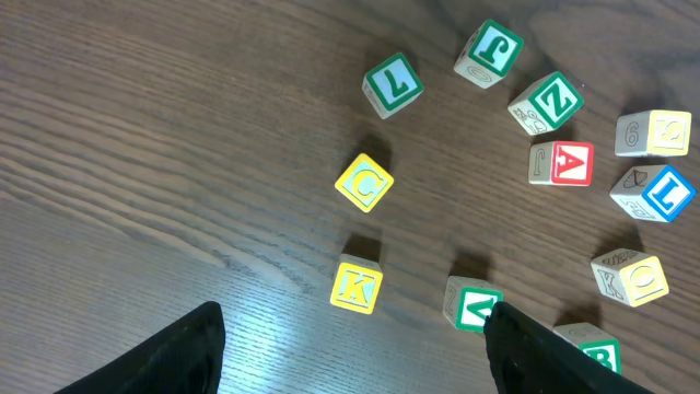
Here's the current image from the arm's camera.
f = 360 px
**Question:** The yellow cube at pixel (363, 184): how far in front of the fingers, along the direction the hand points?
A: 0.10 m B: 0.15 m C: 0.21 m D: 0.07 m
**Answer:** B

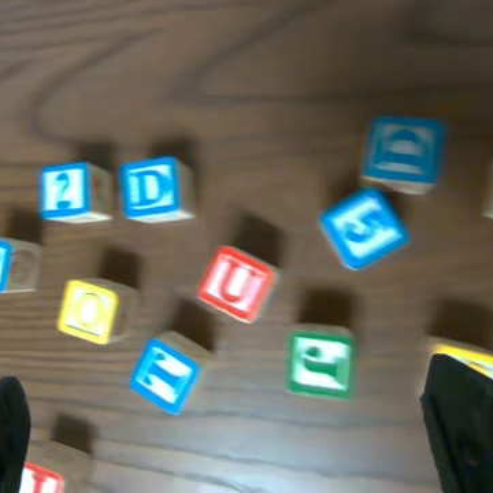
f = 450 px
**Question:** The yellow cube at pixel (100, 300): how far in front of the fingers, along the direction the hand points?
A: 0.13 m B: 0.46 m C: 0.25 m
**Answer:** A

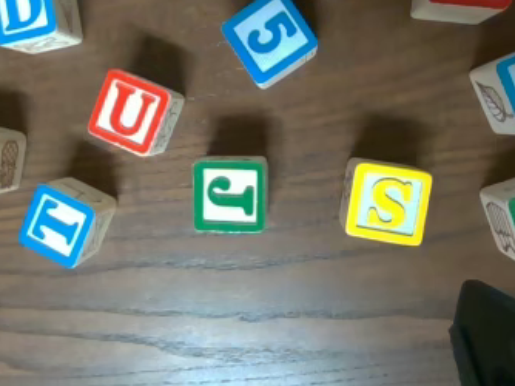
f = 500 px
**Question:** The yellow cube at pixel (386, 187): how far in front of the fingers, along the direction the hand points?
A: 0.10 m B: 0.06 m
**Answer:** A

